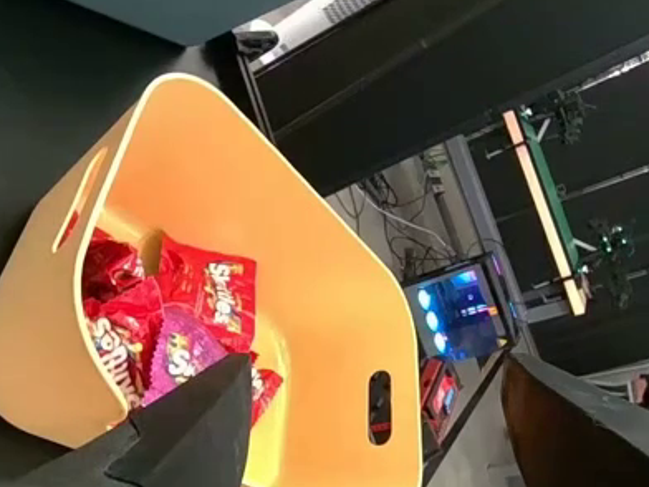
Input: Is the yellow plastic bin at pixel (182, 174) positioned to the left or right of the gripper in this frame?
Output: left
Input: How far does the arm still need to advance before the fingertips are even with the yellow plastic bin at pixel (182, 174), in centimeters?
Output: approximately 24.8 centimeters
